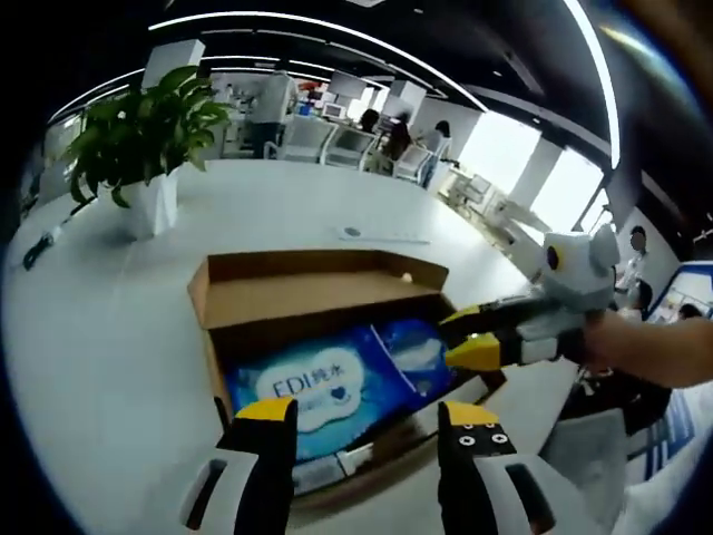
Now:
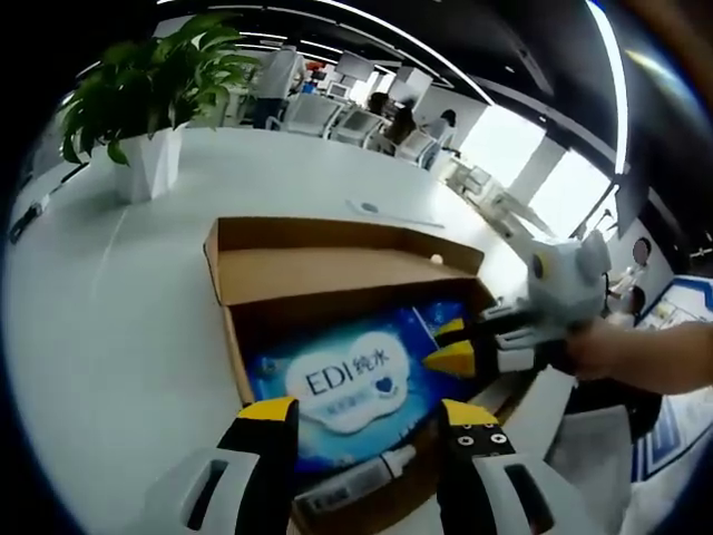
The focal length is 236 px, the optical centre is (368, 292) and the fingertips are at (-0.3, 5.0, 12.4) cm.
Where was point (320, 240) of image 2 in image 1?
[298, 267]
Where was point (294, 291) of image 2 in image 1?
[268, 315]
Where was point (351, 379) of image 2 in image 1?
[309, 388]
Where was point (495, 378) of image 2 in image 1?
[468, 379]
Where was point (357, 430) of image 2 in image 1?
[313, 430]
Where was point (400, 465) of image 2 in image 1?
[354, 464]
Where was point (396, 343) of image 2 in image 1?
[353, 357]
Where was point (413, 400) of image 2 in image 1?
[366, 407]
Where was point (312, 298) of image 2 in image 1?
[284, 320]
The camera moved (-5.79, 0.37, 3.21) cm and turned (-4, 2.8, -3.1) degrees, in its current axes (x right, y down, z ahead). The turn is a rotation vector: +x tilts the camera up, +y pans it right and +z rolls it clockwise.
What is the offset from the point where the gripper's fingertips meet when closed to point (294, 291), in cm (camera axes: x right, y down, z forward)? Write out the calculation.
In image 1: (268, 315)
Lens distortion: too large to triangulate
Depth by eye ≈ 16.0 cm
Right of the camera ≈ -5.2 cm
Down from the camera ≈ -0.1 cm
From the fingertips = (right, down, depth) - fingertips = (-5.2, -0.1, 16.0) - (-0.3, 5.0, 12.4) = (-4.9, -5.1, 3.6) cm
Would closing now pinch that exact spot? no
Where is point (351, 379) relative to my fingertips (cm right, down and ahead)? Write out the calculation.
In image 1: (309, 388)
Lens distortion: too large to triangulate
Depth by eye ≈ 18.2 cm
Right of the camera ≈ -1.4 cm
Down from the camera ≈ 7.0 cm
From the fingertips = (right, down, depth) - fingertips = (-1.4, 7.0, 18.2) - (-0.3, 5.0, 12.4) = (-1.1, 2.0, 5.8) cm
Would closing now pinch that exact spot? no
